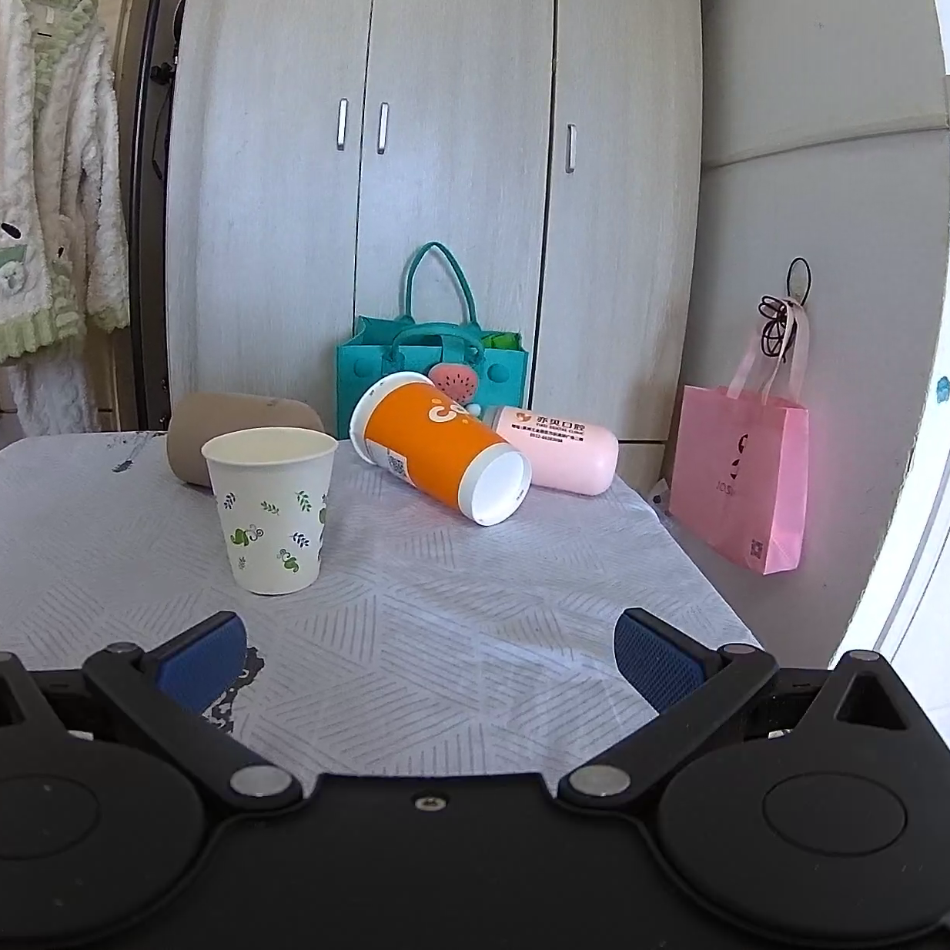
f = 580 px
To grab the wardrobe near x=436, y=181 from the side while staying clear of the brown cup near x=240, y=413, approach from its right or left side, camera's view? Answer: right
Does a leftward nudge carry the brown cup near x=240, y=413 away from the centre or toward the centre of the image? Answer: away from the centre
